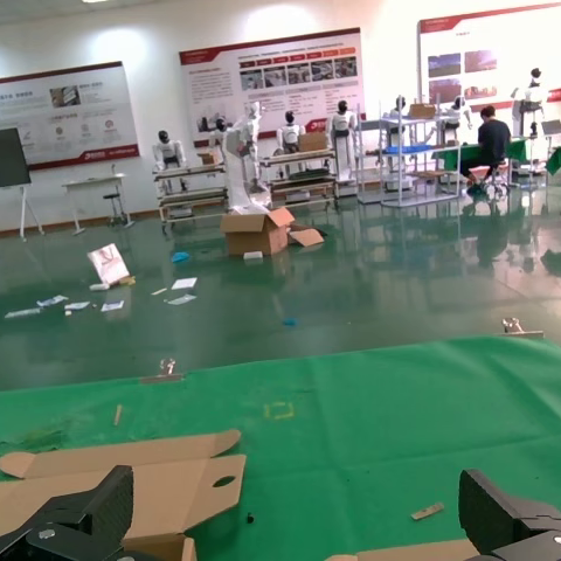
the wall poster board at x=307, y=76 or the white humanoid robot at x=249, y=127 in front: the white humanoid robot
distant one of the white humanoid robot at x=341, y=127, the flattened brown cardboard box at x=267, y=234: the white humanoid robot
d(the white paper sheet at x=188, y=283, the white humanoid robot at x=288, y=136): 356.7 cm
